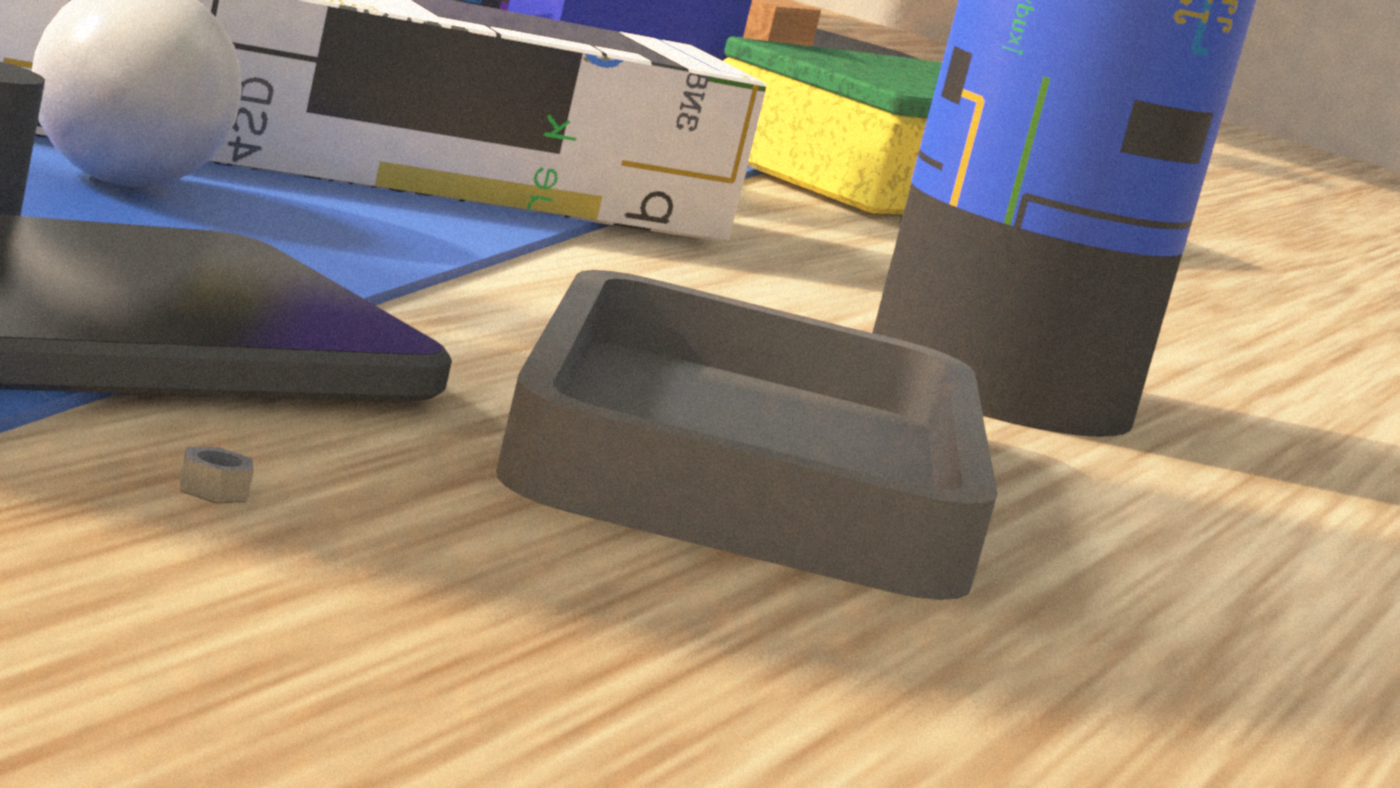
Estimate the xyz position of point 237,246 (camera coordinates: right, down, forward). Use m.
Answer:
(-0.085, -0.027, 0.490)

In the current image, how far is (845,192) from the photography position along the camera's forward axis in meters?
0.764

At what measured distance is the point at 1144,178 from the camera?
1.777ft

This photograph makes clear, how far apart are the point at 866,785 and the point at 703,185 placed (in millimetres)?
335

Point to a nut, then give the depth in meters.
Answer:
(216,475), 0.377 meters

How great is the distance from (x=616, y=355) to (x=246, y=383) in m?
0.106

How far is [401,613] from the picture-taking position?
353 mm

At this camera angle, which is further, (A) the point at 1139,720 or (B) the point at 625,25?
(B) the point at 625,25

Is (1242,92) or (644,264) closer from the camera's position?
(644,264)

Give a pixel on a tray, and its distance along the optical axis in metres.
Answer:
(764, 404), 0.503 metres

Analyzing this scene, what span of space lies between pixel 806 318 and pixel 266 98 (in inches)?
5.98

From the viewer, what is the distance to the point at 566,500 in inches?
16.34

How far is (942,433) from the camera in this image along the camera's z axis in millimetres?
482

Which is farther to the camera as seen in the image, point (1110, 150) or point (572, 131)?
point (572, 131)

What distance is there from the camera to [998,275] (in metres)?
0.546

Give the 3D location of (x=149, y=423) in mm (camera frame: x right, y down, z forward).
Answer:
(-85, 5, 408)

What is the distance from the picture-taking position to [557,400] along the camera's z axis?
1.361 ft

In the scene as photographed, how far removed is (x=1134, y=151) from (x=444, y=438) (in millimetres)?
174

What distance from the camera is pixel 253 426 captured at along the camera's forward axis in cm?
42.0
